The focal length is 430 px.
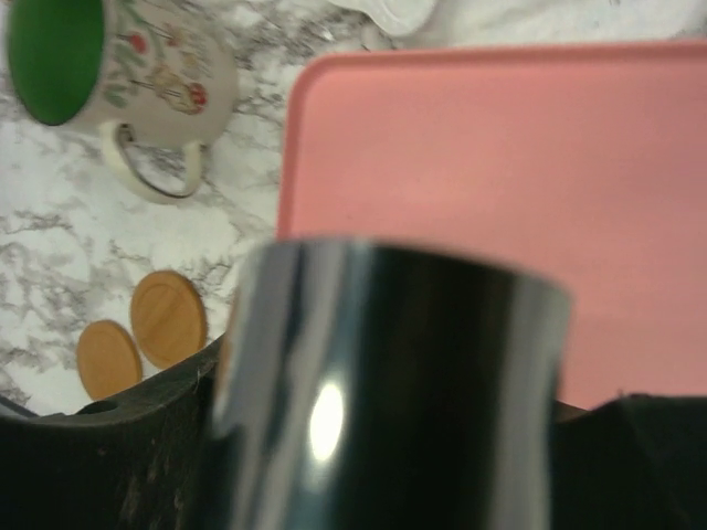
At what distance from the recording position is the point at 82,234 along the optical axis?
0.432m

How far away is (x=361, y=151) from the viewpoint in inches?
11.56

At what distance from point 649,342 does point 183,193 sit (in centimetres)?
30.9

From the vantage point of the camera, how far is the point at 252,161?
33.6 cm

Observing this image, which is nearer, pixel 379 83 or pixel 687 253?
pixel 687 253

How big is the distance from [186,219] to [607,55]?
1.055 feet

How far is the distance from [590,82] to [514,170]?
60 millimetres

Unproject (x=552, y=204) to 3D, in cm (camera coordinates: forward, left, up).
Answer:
(24.7, -11.2, 3.6)

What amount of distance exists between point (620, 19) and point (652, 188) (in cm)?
9.2

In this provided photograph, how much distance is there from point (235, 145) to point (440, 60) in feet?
0.555

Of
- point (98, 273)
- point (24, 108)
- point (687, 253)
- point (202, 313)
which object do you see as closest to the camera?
point (687, 253)

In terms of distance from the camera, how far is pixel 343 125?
29.7 cm

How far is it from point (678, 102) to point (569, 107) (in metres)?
0.050

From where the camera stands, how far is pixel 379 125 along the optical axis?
28.7 centimetres

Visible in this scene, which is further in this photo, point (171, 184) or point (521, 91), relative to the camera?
point (171, 184)

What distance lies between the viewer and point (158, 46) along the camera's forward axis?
26.5 cm

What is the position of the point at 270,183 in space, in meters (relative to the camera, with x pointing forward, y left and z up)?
(0.331, 0.066, 0.065)

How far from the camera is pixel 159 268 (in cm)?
38.9

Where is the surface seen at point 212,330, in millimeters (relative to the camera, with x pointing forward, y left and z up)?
(368, 123, -53)

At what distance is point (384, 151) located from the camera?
287 millimetres

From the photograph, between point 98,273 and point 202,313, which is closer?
point 202,313

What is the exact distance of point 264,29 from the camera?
321 millimetres

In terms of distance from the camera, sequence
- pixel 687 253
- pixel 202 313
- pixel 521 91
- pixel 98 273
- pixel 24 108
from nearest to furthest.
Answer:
pixel 687 253 < pixel 521 91 < pixel 24 108 < pixel 202 313 < pixel 98 273
